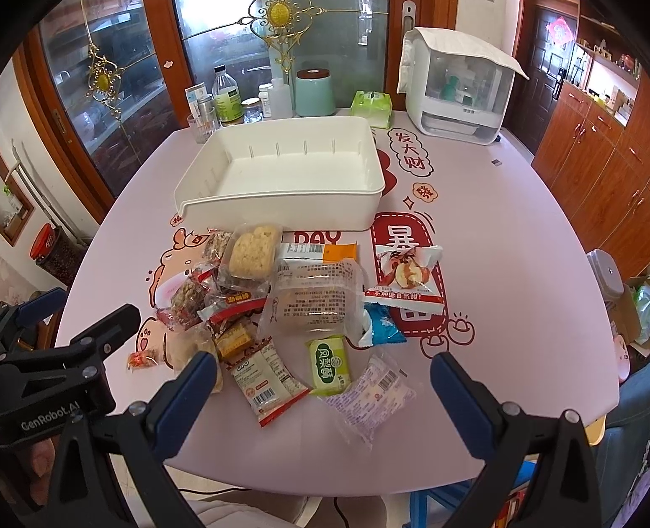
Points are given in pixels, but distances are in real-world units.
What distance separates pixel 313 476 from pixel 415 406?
140 millimetres

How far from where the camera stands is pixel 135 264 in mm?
378

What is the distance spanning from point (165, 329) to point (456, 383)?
1.192 feet

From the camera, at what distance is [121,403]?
0.788ft

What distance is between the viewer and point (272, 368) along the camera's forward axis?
263mm

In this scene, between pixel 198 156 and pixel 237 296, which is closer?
pixel 237 296

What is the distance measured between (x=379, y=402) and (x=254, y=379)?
139mm

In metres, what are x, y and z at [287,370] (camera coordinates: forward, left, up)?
(0.267, 0.042, -0.119)

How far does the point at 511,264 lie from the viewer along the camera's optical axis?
348mm

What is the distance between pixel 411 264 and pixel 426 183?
262 millimetres

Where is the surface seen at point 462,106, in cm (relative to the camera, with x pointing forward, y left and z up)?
(46.8, -33.0, 38.8)

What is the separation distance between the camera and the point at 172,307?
29.6 cm

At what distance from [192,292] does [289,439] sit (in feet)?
0.73

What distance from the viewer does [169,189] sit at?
49.5 cm

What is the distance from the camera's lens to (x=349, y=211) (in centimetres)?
34.7

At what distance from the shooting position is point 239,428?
0.24 meters

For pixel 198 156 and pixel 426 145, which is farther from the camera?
pixel 426 145

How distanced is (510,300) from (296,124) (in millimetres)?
498

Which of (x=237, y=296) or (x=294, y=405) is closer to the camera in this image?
(x=294, y=405)

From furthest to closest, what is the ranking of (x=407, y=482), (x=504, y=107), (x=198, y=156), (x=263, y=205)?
(x=504, y=107)
(x=198, y=156)
(x=263, y=205)
(x=407, y=482)

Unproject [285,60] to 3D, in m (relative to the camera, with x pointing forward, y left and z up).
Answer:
(0.571, 0.112, 0.601)

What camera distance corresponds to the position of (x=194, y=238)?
399mm

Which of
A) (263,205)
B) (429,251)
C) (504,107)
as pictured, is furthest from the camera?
(504,107)
